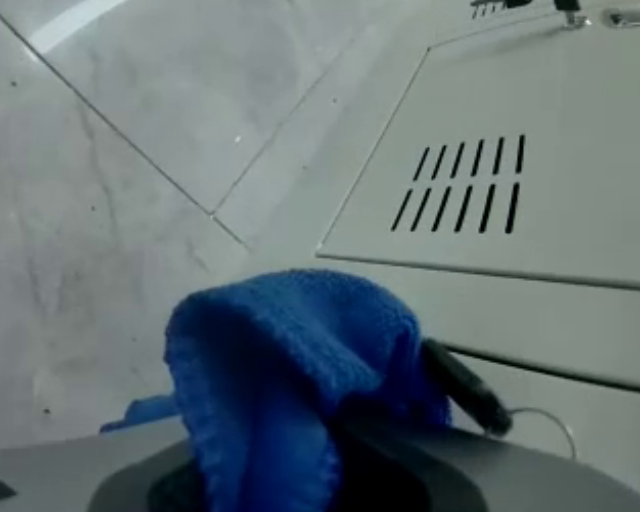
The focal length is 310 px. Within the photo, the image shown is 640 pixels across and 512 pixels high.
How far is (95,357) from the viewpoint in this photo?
0.150 m

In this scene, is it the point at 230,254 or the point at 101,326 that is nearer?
the point at 101,326

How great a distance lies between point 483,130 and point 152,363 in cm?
23.9

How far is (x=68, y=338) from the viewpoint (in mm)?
140

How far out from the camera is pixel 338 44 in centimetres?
27.1

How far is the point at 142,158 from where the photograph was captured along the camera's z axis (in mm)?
164

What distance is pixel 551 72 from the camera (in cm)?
15.1

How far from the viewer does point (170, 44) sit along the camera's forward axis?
0.166m

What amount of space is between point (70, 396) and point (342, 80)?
0.333 meters

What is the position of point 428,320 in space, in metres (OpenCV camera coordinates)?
(0.041, 0.024, 0.113)

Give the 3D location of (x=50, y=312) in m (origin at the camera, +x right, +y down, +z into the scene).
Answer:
(-0.147, 0.033, 0.133)

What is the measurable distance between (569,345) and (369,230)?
0.336 feet

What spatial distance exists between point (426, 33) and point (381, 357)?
0.358 metres

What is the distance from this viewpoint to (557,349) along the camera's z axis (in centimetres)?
8.2

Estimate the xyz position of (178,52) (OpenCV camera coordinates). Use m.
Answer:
(-0.093, -0.137, 0.171)

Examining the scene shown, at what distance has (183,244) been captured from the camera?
0.185 metres

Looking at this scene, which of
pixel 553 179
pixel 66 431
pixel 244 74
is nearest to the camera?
pixel 553 179

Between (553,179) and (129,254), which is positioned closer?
(553,179)

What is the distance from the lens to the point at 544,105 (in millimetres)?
140

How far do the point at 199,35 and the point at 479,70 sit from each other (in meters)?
0.204

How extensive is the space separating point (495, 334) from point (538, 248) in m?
0.037

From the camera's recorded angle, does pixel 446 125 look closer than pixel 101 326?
No

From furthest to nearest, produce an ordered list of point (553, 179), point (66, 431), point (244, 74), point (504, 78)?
point (244, 74) > point (504, 78) > point (66, 431) > point (553, 179)
